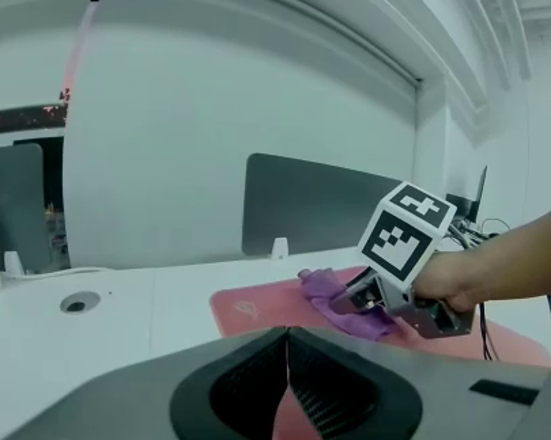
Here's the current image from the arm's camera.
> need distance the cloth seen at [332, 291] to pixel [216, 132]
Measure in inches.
23.4 in.
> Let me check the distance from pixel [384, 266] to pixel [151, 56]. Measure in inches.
31.4 in.
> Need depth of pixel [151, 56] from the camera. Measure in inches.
19.2 in.
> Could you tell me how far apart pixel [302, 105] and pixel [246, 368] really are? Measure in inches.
34.3 in.
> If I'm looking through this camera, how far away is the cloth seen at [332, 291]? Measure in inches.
11.3 in.
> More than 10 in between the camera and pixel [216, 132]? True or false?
True.
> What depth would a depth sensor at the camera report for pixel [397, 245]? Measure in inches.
6.5 in.
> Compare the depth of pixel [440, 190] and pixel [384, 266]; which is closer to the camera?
Pixel [384, 266].
